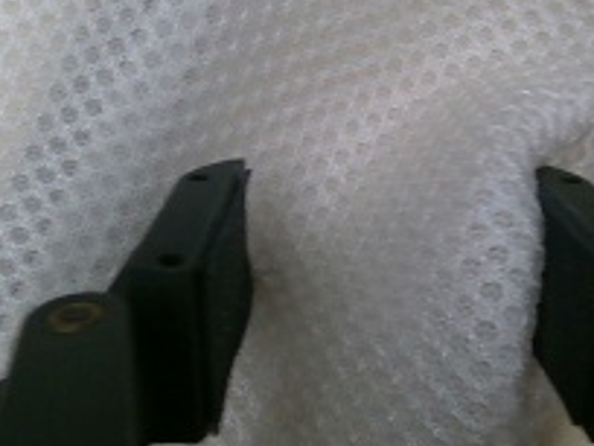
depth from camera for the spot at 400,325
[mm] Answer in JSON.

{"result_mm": 94}

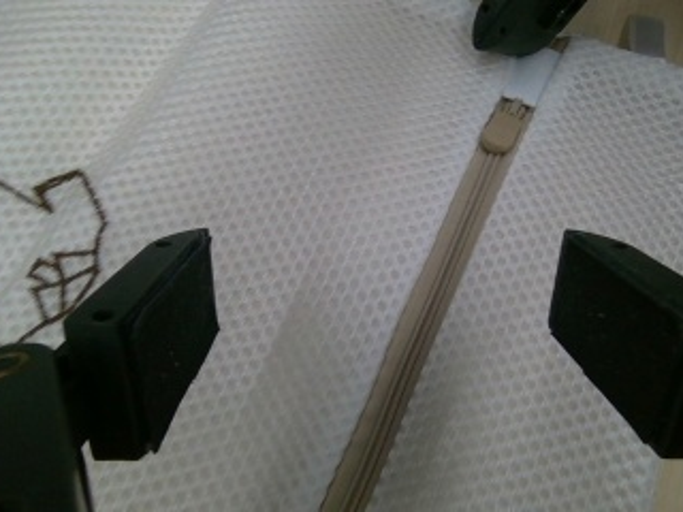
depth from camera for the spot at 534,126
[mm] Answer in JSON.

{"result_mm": 162}

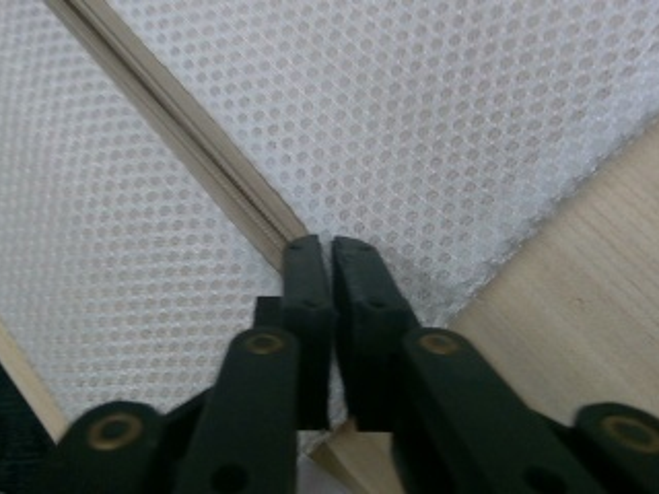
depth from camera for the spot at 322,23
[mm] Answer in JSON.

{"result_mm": 101}

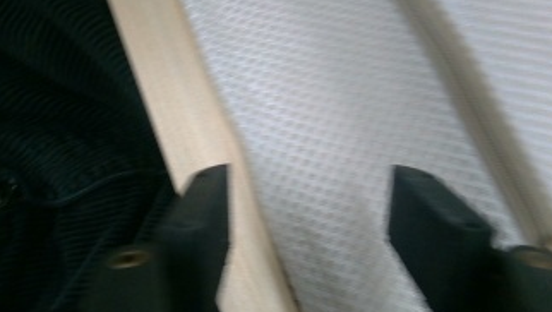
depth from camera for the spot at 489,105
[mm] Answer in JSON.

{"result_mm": 127}

